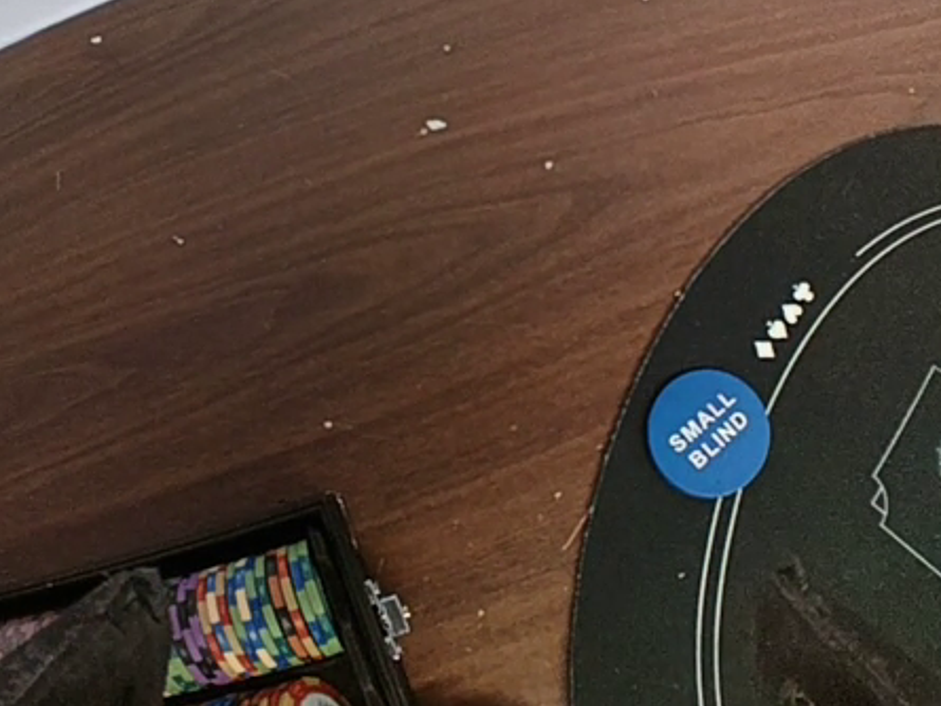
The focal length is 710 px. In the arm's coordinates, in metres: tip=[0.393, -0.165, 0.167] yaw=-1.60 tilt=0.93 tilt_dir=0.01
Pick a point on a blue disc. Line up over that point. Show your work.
Blue disc: at (707, 421)
Going straight down, the gripper lands at: (486, 614)
Offset right in the image ≈ 0.084 m
Offset up in the image ≈ 0.066 m
Image right, in the arm's axes = (cos(yaw), sin(yaw)) = (cos(-1.60), sin(-1.60)) = (-0.029, -1.000)
Image up, in the arm's axes = (-sin(yaw), cos(yaw)) = (1.000, -0.029)
Move = offset right * image right + offset up * image up = 0.084 * (-0.029, -1.000) + 0.066 * (1.000, -0.029) = (0.064, -0.086) m
New position = tip + move = (0.393, -0.165) + (0.064, -0.086) = (0.457, -0.251) m
Distance to move = sqrt(0.064^2 + (-0.086)^2) = 0.107 m
Lined up to begin with (within 0.02 m)? 0.107 >= 0.02, so no
